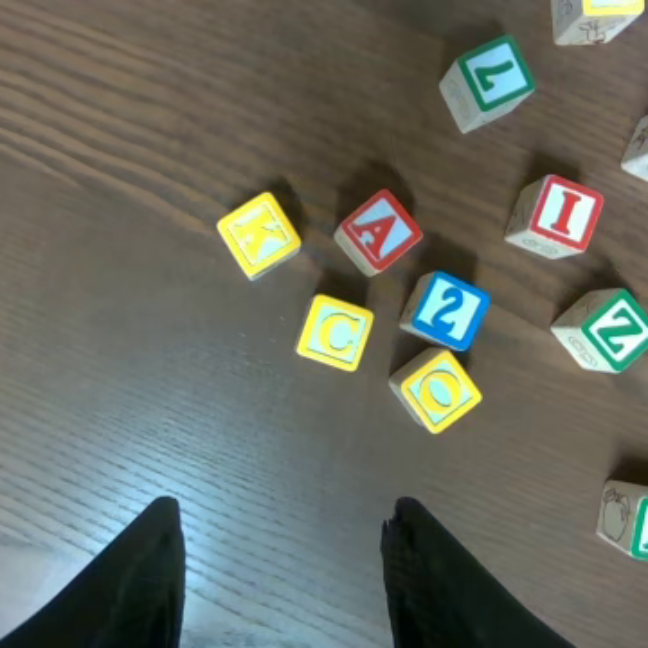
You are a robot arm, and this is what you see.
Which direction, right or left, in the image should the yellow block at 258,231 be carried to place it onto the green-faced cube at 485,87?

Right.

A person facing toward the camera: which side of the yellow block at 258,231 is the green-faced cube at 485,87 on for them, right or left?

Left.

